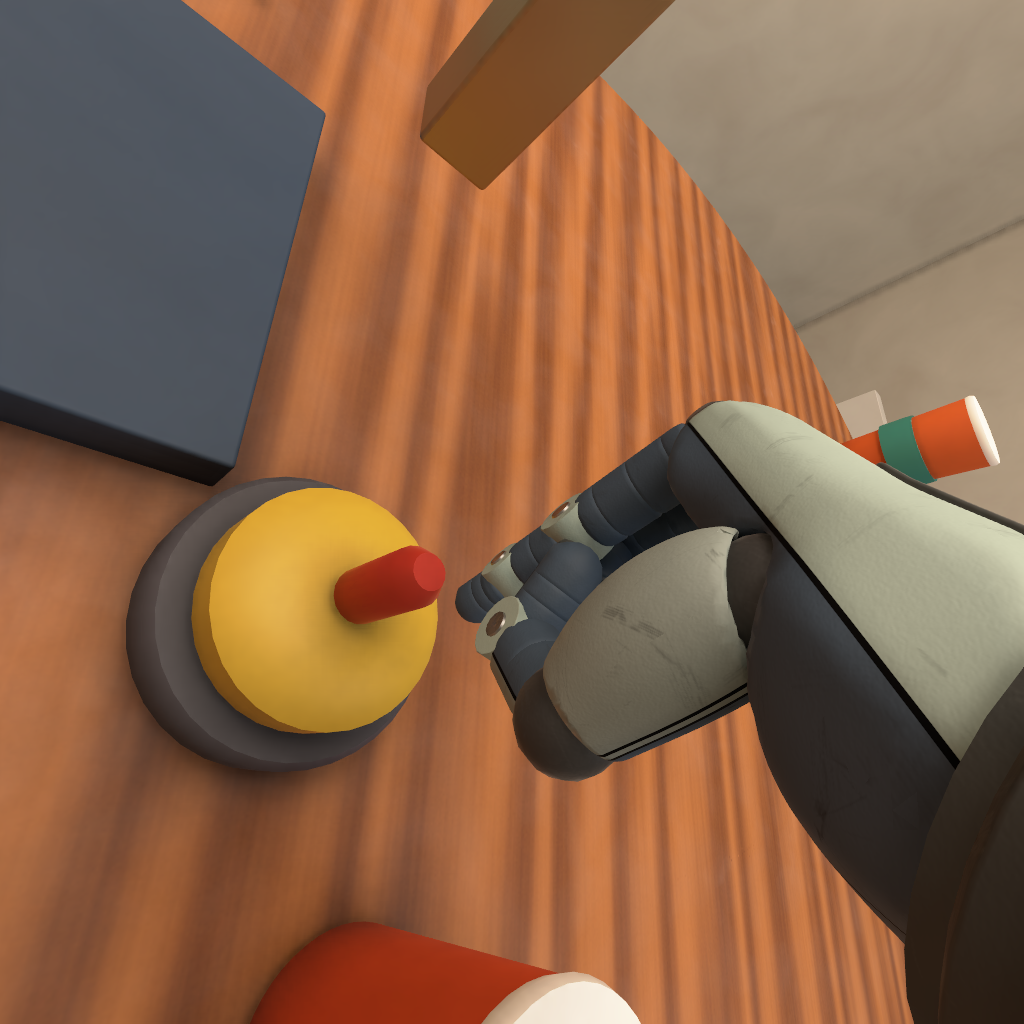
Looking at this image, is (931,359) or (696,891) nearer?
(696,891)

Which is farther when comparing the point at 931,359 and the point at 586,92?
the point at 931,359

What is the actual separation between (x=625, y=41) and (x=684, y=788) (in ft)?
1.383

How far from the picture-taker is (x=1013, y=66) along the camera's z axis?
207.9cm

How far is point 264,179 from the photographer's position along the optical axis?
0.278 m

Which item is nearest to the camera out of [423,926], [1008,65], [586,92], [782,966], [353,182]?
[423,926]

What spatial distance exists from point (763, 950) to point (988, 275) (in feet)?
10.848

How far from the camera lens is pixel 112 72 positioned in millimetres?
240

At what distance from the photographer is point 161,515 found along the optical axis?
0.754ft

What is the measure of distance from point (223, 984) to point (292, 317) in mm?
279

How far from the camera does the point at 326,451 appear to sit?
0.289 meters

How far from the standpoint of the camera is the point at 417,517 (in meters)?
0.316

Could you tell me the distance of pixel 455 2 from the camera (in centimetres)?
49.6

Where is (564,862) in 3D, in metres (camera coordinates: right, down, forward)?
(0.029, 0.192, 0.321)

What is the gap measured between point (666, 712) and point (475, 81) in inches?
7.79

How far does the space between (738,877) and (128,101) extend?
0.576 m

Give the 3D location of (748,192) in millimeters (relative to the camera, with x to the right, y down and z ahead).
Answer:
(1036, -1400, 2561)

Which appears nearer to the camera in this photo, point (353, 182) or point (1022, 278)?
point (353, 182)

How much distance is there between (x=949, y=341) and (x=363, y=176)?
10.524ft

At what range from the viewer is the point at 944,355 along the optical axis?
8.857ft

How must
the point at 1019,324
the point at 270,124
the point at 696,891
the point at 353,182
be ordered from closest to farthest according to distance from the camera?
the point at 270,124
the point at 353,182
the point at 696,891
the point at 1019,324

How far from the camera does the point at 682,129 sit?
7.622 feet

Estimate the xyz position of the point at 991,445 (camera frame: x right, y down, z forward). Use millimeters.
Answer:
(617, -86, 752)
